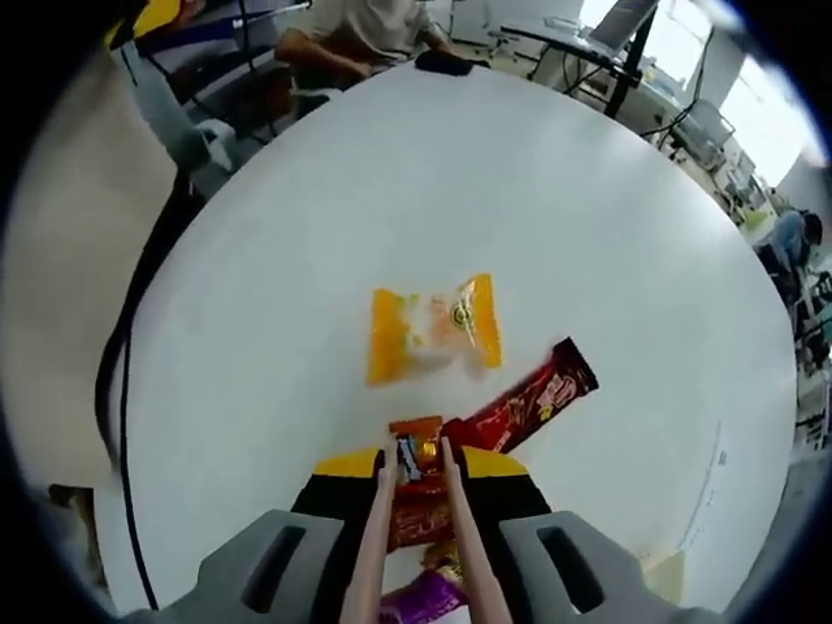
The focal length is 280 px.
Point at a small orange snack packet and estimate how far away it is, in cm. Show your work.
Location: (420, 332)
Endpoints: (371, 337), (496, 319)
Size in pixels = √((496 − 371)² + (337 − 319)²) = 126 px
Physical size ≈ 6.8 cm
Depth = focal length × physical size / size in pixels = 280 × 6.8 / 126 = 15.1 cm
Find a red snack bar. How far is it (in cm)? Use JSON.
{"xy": [510, 419], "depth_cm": 13.0}
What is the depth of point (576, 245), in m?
0.185
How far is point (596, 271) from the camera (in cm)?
17.7
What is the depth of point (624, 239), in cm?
19.1
